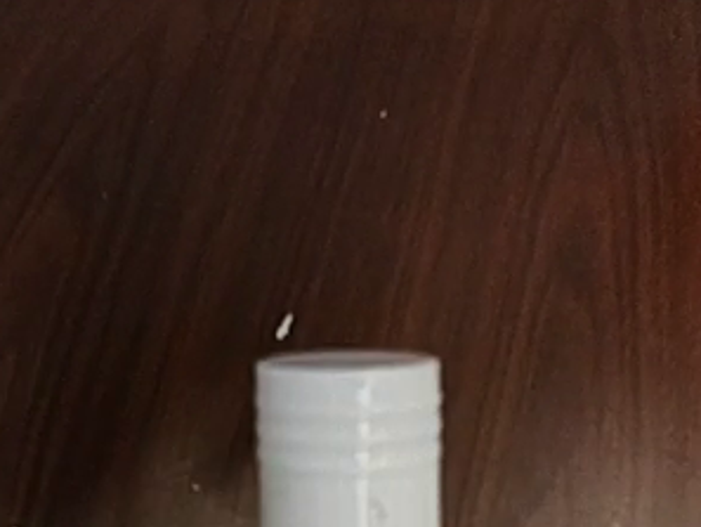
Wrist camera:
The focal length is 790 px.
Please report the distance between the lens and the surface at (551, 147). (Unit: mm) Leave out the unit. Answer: 310
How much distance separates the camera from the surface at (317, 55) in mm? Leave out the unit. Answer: 331
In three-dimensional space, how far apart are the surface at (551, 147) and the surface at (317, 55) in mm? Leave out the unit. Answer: 104
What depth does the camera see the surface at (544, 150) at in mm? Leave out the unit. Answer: 309
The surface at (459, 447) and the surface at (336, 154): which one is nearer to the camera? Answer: surface at (459, 447)
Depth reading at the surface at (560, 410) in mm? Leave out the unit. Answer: 252
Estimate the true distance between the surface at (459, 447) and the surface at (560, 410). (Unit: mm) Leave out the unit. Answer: 37
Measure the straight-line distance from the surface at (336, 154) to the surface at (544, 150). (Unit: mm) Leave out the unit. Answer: 82
